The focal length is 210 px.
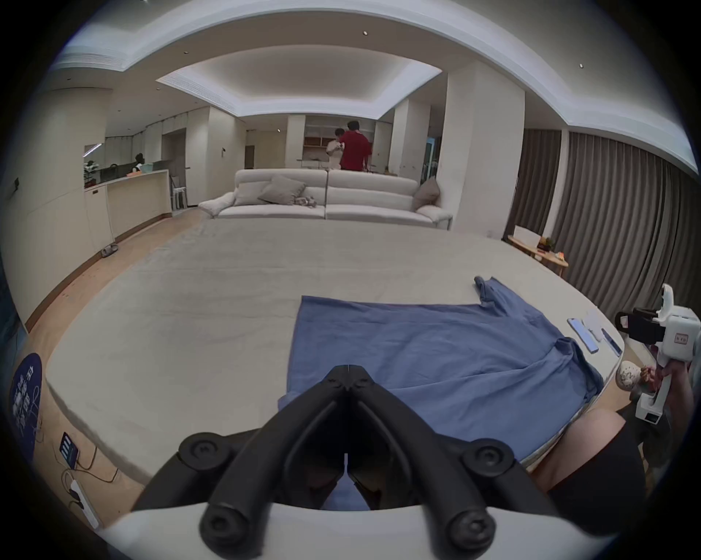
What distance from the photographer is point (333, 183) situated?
229.7cm

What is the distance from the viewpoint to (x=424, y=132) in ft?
10.064

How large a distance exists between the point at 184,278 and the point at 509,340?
82.1cm

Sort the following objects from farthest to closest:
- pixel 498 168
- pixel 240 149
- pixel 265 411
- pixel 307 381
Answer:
pixel 240 149 > pixel 498 168 > pixel 307 381 > pixel 265 411

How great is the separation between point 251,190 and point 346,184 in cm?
110.8

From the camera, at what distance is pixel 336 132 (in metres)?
3.618

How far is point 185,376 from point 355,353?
0.275 meters

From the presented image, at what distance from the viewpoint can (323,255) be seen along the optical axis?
0.641m

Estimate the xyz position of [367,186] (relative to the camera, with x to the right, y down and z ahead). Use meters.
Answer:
(0.201, -1.146, 2.340)

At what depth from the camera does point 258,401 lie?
22.6 cm

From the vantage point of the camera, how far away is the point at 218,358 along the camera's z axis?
269 millimetres

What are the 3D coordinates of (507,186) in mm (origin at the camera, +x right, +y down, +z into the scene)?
(1815, -1090, 1782)

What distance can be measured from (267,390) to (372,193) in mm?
2436

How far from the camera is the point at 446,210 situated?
2086 mm

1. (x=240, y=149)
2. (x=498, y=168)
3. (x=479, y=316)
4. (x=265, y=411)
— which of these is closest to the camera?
(x=265, y=411)

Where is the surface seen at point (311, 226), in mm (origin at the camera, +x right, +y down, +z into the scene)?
(-181, -248, 920)

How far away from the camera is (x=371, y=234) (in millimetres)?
892

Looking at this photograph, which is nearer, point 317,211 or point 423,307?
point 423,307

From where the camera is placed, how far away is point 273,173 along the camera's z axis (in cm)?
210.8

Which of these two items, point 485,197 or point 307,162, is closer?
point 485,197

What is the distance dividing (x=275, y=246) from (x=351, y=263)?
27.6cm

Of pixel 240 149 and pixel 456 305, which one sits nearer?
pixel 456 305

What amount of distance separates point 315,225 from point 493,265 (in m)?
0.826
